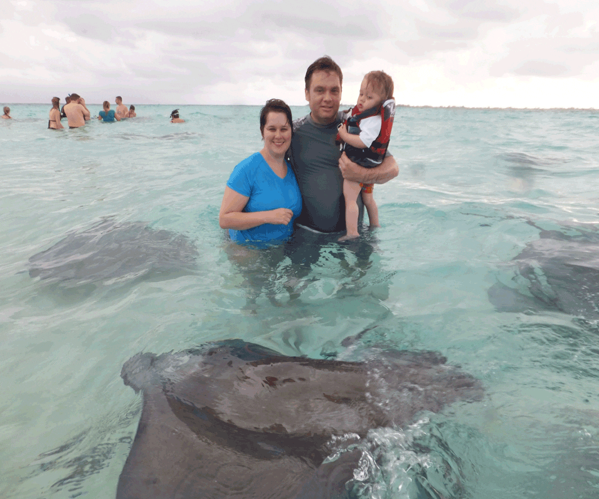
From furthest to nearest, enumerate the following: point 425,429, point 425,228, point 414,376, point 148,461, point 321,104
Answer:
point 425,228, point 321,104, point 414,376, point 425,429, point 148,461

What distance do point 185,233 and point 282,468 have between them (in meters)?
4.75

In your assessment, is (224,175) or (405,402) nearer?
(405,402)

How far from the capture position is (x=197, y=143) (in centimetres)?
1806

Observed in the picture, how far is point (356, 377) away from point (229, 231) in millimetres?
2781

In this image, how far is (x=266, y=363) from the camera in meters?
2.58

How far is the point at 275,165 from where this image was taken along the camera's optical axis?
4104 mm

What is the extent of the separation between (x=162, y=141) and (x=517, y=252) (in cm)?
1750

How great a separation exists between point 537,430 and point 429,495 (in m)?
0.90

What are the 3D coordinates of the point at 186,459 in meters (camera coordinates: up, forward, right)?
(-1.04, 1.79, -0.56)

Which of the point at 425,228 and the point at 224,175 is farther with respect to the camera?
the point at 224,175

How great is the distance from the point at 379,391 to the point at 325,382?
14.5 inches

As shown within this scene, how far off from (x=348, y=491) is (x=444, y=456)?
639mm

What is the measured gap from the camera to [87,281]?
14.6ft

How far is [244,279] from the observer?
165 inches

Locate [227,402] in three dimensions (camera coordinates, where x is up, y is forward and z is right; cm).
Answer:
(-93, 220, -43)

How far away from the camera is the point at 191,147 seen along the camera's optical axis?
1664 cm

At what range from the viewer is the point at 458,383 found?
2615 millimetres

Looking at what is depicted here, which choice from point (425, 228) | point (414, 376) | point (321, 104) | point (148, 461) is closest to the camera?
point (148, 461)

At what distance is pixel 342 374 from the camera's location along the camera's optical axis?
2559mm

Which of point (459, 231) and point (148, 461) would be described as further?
point (459, 231)

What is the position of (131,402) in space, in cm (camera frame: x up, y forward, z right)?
(-104, 245, -114)

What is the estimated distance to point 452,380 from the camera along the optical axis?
2.65m
